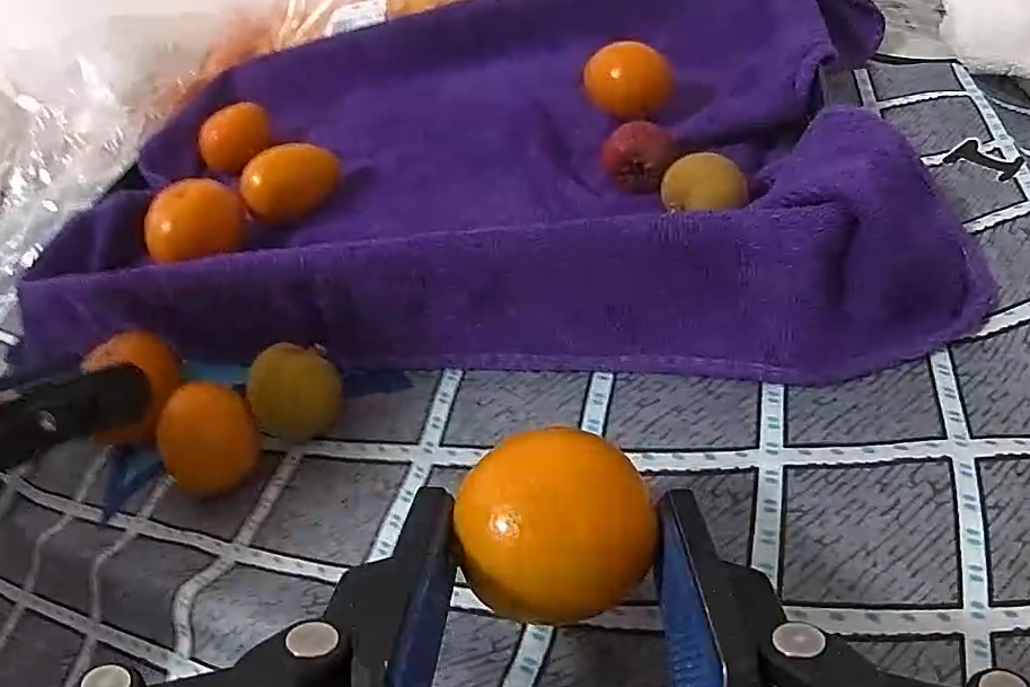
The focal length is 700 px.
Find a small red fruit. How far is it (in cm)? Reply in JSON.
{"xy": [637, 157], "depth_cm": 21.4}
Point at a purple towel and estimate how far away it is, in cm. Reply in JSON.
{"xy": [474, 239], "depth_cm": 17.1}
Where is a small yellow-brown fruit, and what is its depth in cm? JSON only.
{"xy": [292, 386], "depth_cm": 17.8}
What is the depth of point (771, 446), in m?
0.147
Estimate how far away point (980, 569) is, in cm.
11.1
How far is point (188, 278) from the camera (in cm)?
20.3
